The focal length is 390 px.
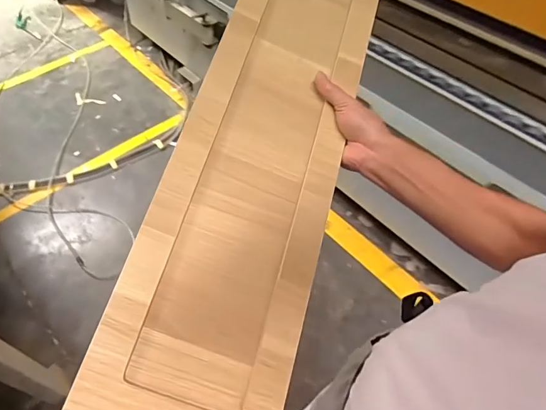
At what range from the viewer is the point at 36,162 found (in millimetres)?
1795

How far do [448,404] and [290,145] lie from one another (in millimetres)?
300

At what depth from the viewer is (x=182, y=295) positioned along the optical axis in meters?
0.39

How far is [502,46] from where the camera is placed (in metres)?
0.92

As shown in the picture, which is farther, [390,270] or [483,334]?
[390,270]

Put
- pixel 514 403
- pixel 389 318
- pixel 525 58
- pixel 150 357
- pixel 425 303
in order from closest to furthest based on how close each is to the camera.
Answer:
pixel 514 403, pixel 150 357, pixel 425 303, pixel 525 58, pixel 389 318

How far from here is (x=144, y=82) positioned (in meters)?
2.08

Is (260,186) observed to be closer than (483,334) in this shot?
No

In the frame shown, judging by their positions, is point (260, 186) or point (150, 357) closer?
point (150, 357)

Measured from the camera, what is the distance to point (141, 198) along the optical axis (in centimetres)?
171.5

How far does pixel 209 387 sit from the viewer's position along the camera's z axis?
0.38m

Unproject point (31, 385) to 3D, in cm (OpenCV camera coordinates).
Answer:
(-60.2, 44.5, 92.7)

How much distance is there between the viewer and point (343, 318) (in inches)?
56.18

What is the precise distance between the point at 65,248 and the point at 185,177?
1.29 m

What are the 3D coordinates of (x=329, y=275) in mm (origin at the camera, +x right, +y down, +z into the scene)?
(191, 252, 1491)

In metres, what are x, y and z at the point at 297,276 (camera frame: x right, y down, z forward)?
(0.022, 0.076, 0.436)

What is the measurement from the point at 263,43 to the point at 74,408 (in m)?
0.45

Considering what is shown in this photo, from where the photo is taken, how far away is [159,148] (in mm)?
1754

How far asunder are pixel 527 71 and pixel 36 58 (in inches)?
96.34

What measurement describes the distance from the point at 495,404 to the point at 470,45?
3.008 feet

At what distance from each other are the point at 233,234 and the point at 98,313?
1081mm

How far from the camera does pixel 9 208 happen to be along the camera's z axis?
1513 millimetres

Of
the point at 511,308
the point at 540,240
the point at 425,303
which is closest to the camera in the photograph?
the point at 511,308
